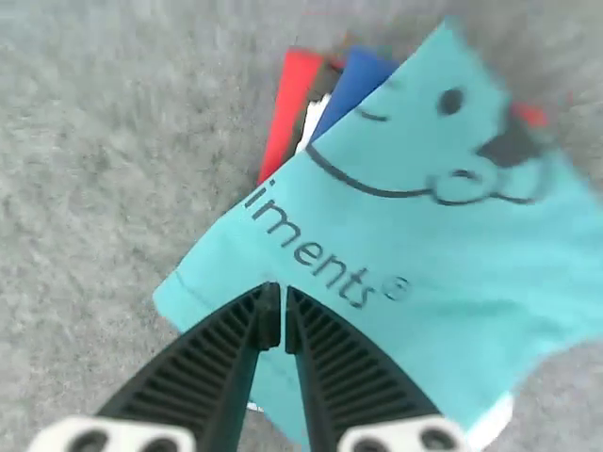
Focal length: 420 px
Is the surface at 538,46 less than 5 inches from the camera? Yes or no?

No.

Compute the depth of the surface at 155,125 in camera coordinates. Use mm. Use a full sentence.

From the viewpoint of this photo, the surface at 155,125 is 227 millimetres away.

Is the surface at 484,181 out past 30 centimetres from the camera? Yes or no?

No.

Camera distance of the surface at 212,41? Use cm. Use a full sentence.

Along the camera's viewing axis, the surface at 212,41 is 22.0 centimetres out.

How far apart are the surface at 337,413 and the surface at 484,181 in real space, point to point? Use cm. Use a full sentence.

The surface at 484,181 lies at a distance from the surface at 337,413 of about 13.4 centimetres.

